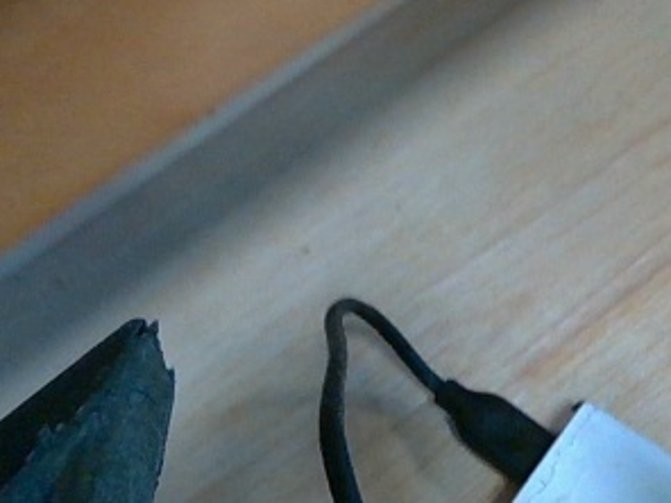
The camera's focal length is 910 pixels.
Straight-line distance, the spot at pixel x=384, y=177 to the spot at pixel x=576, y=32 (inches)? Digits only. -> 4.0
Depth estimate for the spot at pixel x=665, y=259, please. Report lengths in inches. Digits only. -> 11.5
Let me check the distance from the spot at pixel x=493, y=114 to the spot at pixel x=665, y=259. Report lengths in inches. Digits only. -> 3.4
